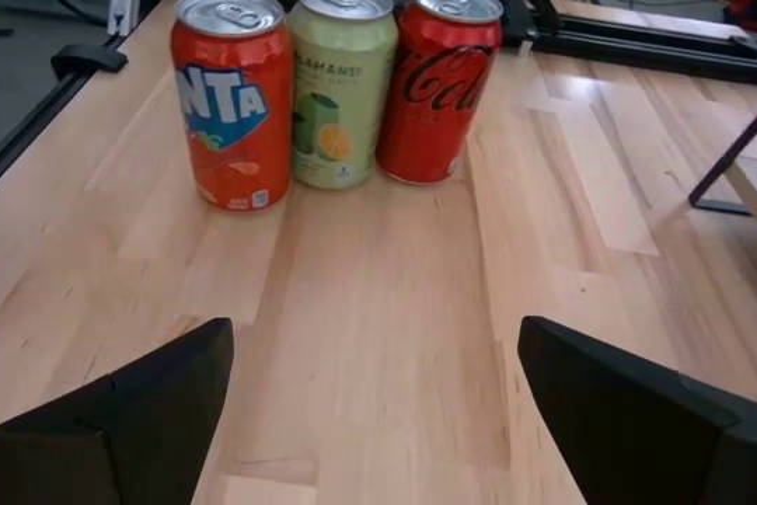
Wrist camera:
[request] For the red cola can near (449, 39) to come in line with the fixed gripper, does it have to move right?
(1) Yes (2) No
[reply] 2
[request] Pick left or right: which side of the orange Fanta is the hand on in the photo?
(1) right (2) left
[reply] 1
[request] Based on this camera view, which vertical direction (up or down) moves the gripper away from the red cola can near (449, 39)?
(1) down (2) up
[reply] 1
